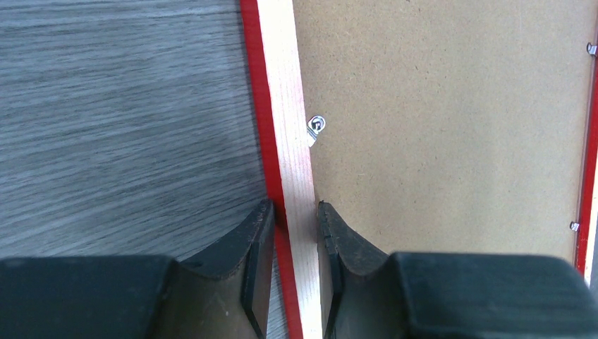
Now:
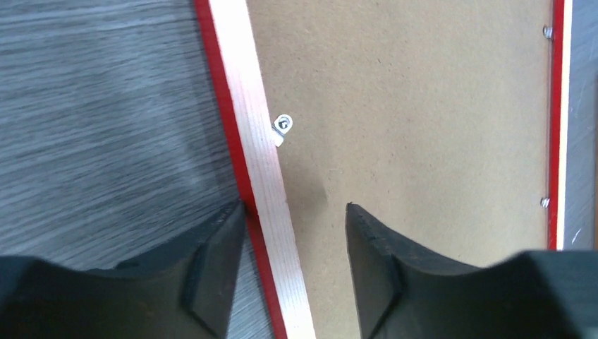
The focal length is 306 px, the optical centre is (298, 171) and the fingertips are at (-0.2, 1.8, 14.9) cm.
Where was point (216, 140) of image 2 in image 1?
[250, 133]
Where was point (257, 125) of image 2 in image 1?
[292, 124]
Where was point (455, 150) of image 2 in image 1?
[486, 165]
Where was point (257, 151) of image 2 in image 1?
[290, 150]
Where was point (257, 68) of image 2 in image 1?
[297, 66]
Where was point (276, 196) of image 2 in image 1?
[305, 197]
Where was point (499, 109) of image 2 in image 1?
[534, 125]
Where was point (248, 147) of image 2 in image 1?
[282, 145]
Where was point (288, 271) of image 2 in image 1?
[310, 272]
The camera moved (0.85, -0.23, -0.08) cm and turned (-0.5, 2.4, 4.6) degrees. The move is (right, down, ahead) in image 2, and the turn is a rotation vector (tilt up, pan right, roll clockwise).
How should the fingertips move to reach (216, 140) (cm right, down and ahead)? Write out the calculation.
In image 1: (250, 133)
Lens distortion: small
With the camera's turn undone = (250, 133) rotated by (0.5, -2.4, -4.6) degrees = (234, 135)
Disparity in x = 234 - 216 = 18 px
Pixels from centre = 234 - 298 = -64 px
Depth = (focal length * move right - pixels from centre * move ahead) / disparity = (306 * 0.85 - (-64) * (-0.08)) / 18 = (260.1 - 5.12) / 18 = 254.98 / 18 = 14.2 cm
Right of the camera = (x - centre x) * depth / focal length = (216 - 298) * 14.2 / 306 = -3.8 cm
Down from the camera = (y - centre y) * depth / focal length = (140 - 171) * 14.2 / 306 = -1.4 cm
From the fingertips = (right, down, depth) - fingertips = (-3.8, -1.4, 14.2) - (-0.2, 1.8, 14.9) = (-3.6, -3.2, -0.7) cm
If I closed now, would that point be between the fingertips? no
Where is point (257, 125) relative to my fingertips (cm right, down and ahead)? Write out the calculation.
In image 1: (292, 124)
Lens distortion: small
With the camera's turn undone = (292, 124) rotated by (0.5, -2.4, -4.6) degrees = (275, 122)
Disparity in x = 275 - 257 = 18 px
Pixels from centre = 275 - 298 = -23 px
Depth = (focal length * move right - pixels from centre * move ahead) / disparity = (306 * 0.85 - (-23) * (-0.08)) / 18 = (260.1 - 1.84) / 18 = 258.26 / 18 = 14.3 cm
Right of the camera = (x - centre x) * depth / focal length = (257 - 298) * 14.3 / 306 = -1.9 cm
Down from the camera = (y - centre y) * depth / focal length = (125 - 171) * 14.3 / 306 = -2.1 cm
From the fingertips = (right, down, depth) - fingertips = (-1.9, -2.1, 14.3) - (-0.2, 1.8, 14.9) = (-1.7, -3.9, -0.6) cm
If I closed now, would that point be between the fingertips? no
